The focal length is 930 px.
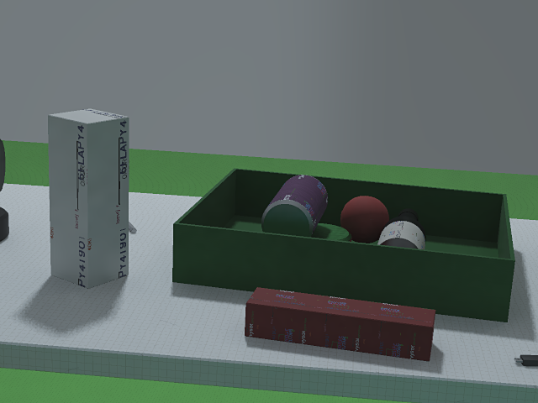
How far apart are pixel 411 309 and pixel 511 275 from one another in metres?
0.14

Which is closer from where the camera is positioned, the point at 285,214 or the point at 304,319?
the point at 304,319

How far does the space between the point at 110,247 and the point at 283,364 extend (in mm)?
298

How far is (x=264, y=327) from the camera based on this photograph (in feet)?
3.23

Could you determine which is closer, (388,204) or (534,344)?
(534,344)

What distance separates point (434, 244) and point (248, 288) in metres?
0.33

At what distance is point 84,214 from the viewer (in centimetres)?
108.1

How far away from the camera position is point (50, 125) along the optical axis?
1088 mm

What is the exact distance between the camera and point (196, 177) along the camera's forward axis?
5.37 metres

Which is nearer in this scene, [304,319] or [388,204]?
[304,319]

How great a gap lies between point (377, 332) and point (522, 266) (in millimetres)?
379

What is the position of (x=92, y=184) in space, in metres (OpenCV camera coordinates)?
(-0.204, -0.020, 1.073)

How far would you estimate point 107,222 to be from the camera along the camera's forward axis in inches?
43.49

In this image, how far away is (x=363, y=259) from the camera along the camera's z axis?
1079 mm

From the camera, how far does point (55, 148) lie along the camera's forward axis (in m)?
1.09

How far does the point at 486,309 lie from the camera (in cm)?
106.4

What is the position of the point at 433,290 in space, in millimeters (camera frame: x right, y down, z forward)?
(189, 102, 1071)

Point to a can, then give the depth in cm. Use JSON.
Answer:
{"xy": [296, 207], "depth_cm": 114.1}
